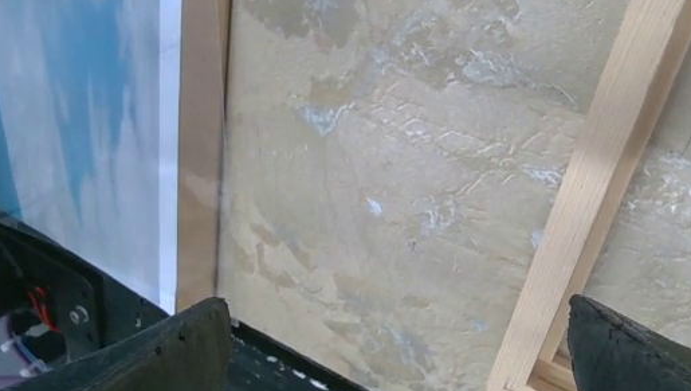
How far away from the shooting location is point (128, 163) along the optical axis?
13.71 inches

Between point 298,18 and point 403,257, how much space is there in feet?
0.375

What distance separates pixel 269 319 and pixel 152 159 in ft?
0.361

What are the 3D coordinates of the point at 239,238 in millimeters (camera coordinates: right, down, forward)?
(-57, 23, 323)

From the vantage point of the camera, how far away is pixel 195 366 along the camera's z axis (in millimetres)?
124

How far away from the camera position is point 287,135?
0.915 ft

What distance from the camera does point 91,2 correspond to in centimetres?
31.7

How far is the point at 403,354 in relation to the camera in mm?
288

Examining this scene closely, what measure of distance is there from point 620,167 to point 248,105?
17.3 cm

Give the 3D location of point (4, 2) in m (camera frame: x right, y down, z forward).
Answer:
(-0.196, -0.112, 0.359)

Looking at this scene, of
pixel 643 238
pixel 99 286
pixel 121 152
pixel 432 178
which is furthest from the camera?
pixel 99 286

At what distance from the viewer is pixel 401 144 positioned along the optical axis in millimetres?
246

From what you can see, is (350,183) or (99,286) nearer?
(350,183)

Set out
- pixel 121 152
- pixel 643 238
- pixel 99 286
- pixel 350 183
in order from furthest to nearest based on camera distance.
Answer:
pixel 99 286 → pixel 121 152 → pixel 350 183 → pixel 643 238

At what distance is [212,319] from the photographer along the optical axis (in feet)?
0.446

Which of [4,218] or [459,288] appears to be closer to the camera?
[459,288]

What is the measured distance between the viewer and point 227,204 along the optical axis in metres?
0.319

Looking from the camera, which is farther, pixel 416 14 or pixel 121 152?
pixel 121 152

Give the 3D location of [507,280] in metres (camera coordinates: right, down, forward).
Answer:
(0.069, 0.036, 0.240)

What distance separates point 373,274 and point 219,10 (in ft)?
0.462

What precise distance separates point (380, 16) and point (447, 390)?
0.177 m

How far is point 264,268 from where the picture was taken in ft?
1.053

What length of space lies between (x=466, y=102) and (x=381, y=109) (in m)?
0.038
